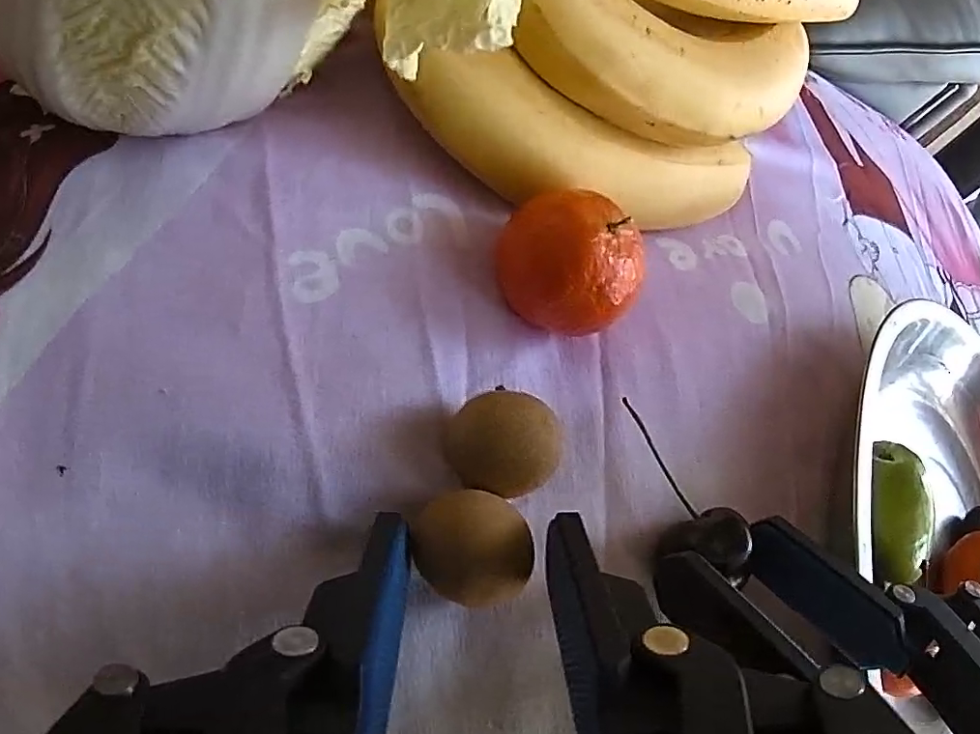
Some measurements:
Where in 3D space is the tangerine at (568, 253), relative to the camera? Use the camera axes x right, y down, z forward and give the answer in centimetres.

(2.4, -3.1, 14.3)

